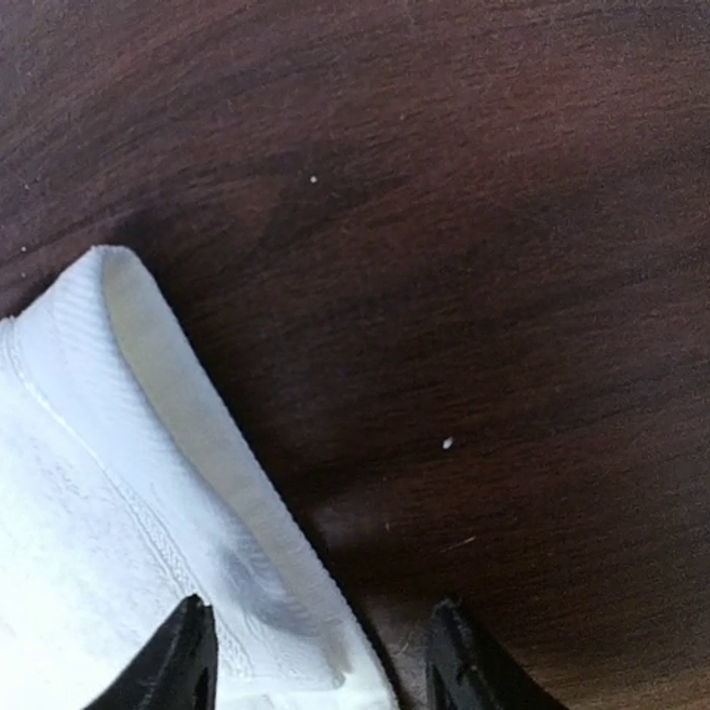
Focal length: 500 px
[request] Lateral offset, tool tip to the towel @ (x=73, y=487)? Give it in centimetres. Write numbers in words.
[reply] Left five centimetres.
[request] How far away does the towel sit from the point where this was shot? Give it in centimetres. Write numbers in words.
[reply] Ten centimetres.
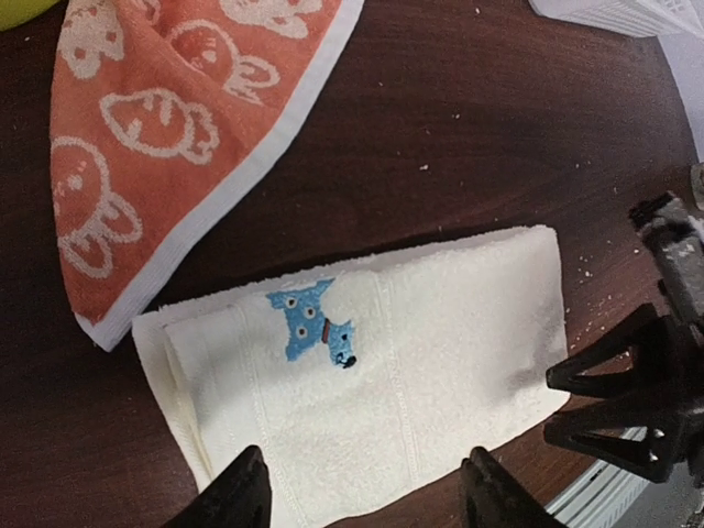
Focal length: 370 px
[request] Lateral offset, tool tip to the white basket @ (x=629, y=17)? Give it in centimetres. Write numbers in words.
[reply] Right twenty-seven centimetres.
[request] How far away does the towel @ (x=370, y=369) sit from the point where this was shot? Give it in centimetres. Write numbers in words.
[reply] Eighteen centimetres.
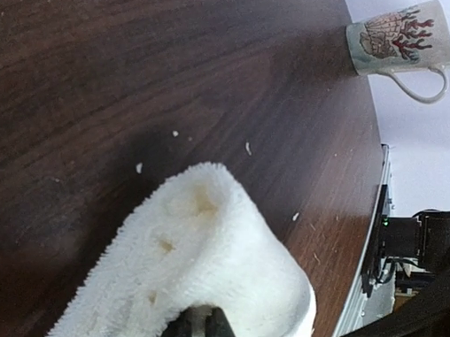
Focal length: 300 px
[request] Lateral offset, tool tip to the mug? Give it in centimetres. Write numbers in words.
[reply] Right twenty-five centimetres.
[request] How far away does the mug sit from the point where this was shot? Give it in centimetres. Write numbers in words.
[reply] Twenty-eight centimetres.
